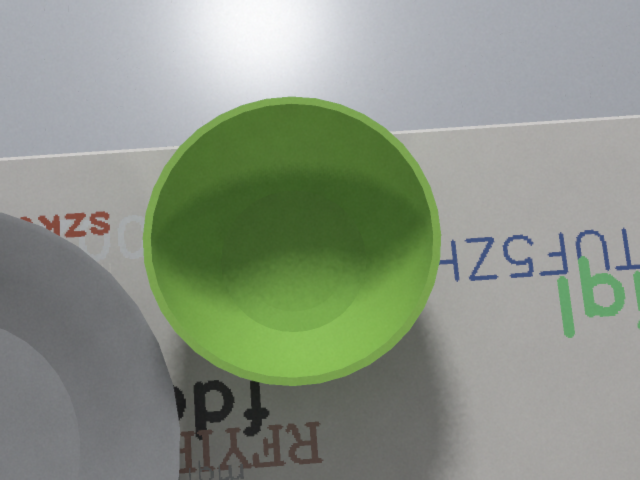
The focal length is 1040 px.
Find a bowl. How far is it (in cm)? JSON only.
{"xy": [292, 241], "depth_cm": 42.9}
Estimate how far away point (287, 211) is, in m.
0.432
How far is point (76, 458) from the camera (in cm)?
40.7
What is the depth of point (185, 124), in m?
1.394
